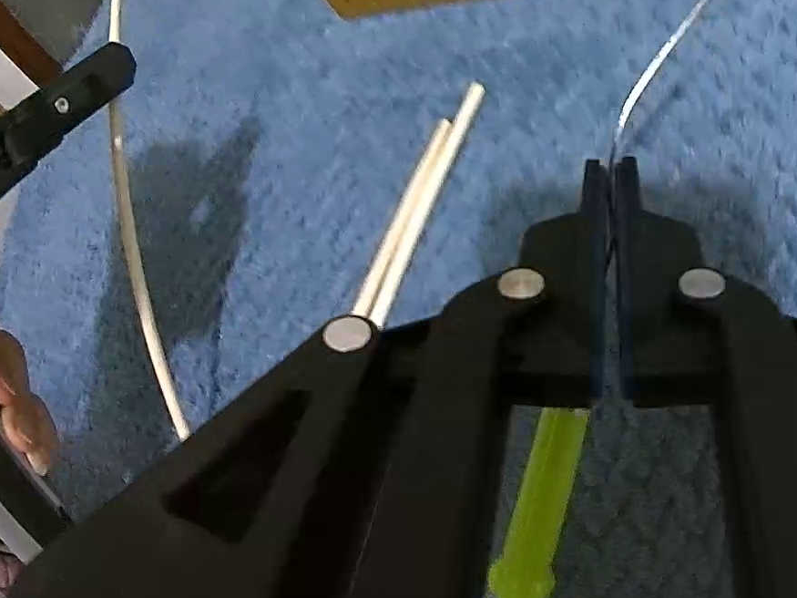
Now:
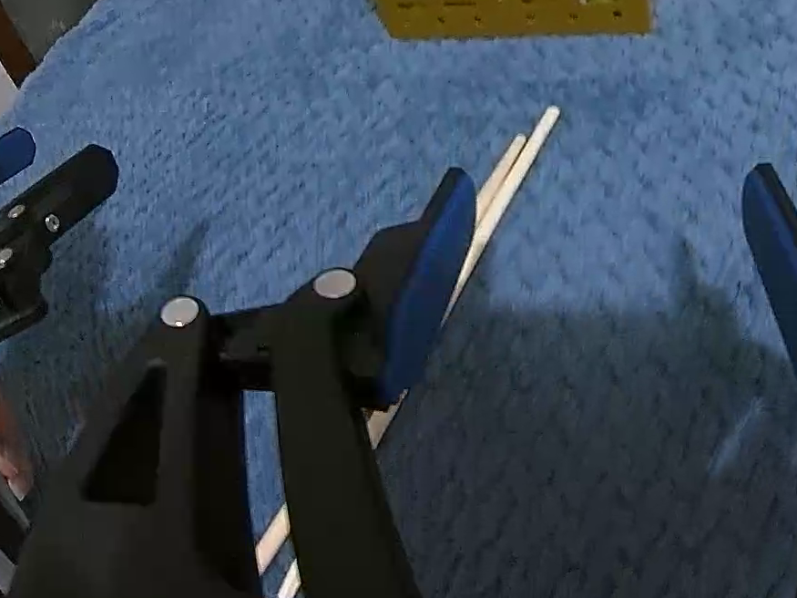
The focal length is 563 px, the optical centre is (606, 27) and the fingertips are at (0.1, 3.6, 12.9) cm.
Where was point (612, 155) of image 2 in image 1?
[533, 133]
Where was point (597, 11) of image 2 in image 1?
out of view
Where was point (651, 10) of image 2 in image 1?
out of view
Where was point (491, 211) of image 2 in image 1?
[420, 204]
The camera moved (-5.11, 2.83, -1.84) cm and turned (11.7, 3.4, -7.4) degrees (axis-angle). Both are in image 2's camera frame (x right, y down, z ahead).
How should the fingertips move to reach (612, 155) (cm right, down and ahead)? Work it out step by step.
Match in image 1: (533, 133)
Lens distortion: small
With the camera's turn undone = (533, 133) rotated by (-11.7, -3.4, 7.4) degrees = (471, 247)
Shift in x = 471 - 612 = -141 px
Pixels from centre = 471 - 606 = -135 px
Depth = (focal length · move right - pixels from centre · move ahead) / shift = (563 · (-5.11) - (-135) · (-1.84)) / (-141) = (-2876.93 - 248.4) / (-141) = -3125.33 / (-141) = 22.2 cm
Right of the camera = (x - centre x) · depth / focal length = (612 - 606) · 22.2 / 563 = 0.2 cm
Down from the camera = (y - centre y) · depth / focal length = (155 - 27) · 22.2 / 563 = 5.0 cm
From the fingertips = (right, down, depth) - fingertips = (0.2, 5.0, 22.2) - (0.1, 3.6, 12.9) = (0.1, 1.4, 9.3) cm
Between the fingers? no
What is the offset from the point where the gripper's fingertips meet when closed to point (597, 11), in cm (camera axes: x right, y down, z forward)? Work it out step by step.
Match in image 1: out of view, so can't triangulate
Estimated depth ≈ 27.8 cm
Right of the camera = (x - centre x) · depth / focal length = (597 - 606) · 27.8 / 563 = -0.4 cm
Down from the camera = (y - centre y) · depth / focal length = (11 - 27) · 27.8 / 563 = -0.8 cm
From the fingertips = (right, down, depth) - fingertips = (-0.4, -0.8, 27.8) - (0.1, 3.6, 12.9) = (-0.5, -4.4, 14.9) cm
Between the fingers? no
